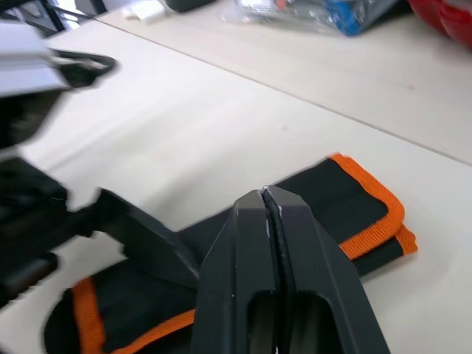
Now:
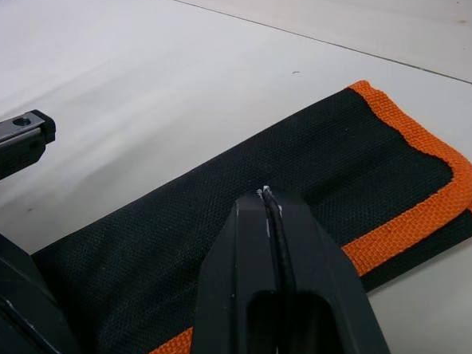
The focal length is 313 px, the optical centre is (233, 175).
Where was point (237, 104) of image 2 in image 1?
[242, 154]
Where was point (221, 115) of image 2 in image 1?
[230, 164]
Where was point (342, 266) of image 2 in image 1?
on the gripper
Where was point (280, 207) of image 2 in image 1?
on the gripper
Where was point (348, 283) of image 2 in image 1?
on the gripper
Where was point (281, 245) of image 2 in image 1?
on the gripper
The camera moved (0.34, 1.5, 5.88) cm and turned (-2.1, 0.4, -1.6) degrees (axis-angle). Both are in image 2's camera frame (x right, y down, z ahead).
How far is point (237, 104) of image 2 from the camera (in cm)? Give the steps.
In image 1: (242, 154)
Lens distortion: small
Without the rotation = (242, 154) rotated by (2.1, -0.4, 1.6) degrees = (241, 143)
Shift in y = 143 − 104 = 39 px
Pixels from centre = 143 − 175 = -32 px
Depth = (focal length × move down − pixels from centre × move ahead) ÷ shift = (313 × 1.5 − (-32) × 5.88) ÷ 39 = (469.5 − (-188.16)) ÷ 39 = 657.66 ÷ 39 = 16.9 cm
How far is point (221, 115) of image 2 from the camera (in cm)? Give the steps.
In image 1: (230, 164)
Lens distortion: small
Without the rotation = (230, 164) rotated by (2.1, -0.4, 1.6) degrees = (228, 152)
Shift in y = 152 − 115 = 37 px
Pixels from centre = 152 − 175 = -23 px
Depth = (focal length × move down − pixels from centre × move ahead) ÷ shift = (313 × 1.5 − (-23) × 5.88) ÷ 37 = (469.5 − (-135.24)) ÷ 37 = 604.74 ÷ 37 = 16.3 cm
